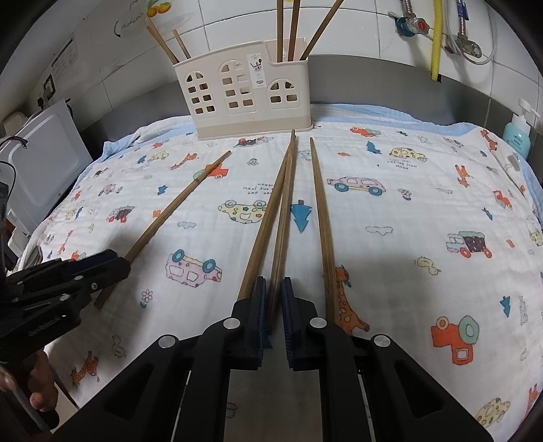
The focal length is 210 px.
the point at <344, 260> observed depth: 13.4 cm.
the point at <195, 95>/the point at <227, 284> farther from lens: The point at <195, 95>.
the point at <394, 328> camera range: 9.8 cm.
less depth (the point at <375, 247> vs the point at <419, 190>): The point at <375, 247>.
sensor-to-point at <413, 225> distance: 14.3 cm.
